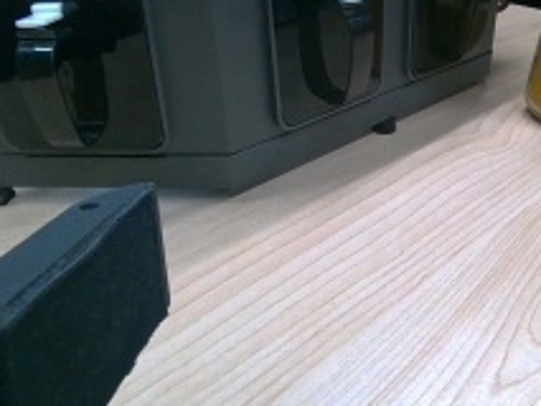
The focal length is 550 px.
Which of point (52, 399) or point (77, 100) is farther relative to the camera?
point (77, 100)

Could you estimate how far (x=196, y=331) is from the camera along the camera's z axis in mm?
234

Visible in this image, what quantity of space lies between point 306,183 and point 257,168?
1.18 inches

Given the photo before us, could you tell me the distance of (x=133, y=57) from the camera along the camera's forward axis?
272 millimetres

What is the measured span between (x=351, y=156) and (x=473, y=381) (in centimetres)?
18.1

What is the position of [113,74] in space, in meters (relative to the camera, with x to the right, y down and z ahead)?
(-0.074, -0.062, 0.279)

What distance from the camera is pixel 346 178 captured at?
0.33m

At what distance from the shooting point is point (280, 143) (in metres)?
0.32

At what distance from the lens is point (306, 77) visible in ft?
1.01

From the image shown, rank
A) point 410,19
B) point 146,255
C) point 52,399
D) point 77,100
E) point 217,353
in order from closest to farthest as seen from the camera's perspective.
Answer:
point 52,399
point 146,255
point 217,353
point 77,100
point 410,19

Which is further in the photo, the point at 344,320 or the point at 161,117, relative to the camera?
the point at 161,117

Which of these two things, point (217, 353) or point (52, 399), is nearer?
point (52, 399)

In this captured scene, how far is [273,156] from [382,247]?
0.09 m

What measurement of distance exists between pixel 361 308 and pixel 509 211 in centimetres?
10.9

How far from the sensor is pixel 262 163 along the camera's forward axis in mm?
318

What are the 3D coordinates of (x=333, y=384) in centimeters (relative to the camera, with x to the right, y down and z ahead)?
(2.4, 6.6, 20.3)

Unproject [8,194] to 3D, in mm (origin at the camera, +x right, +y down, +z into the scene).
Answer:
(-143, -6, 337)

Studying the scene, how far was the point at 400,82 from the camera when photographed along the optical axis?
1.195 ft

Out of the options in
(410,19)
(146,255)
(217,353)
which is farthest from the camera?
(410,19)

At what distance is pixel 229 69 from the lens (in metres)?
0.28

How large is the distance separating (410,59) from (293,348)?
0.22m

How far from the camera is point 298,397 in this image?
0.656 feet

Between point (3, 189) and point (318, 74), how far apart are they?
18.5cm
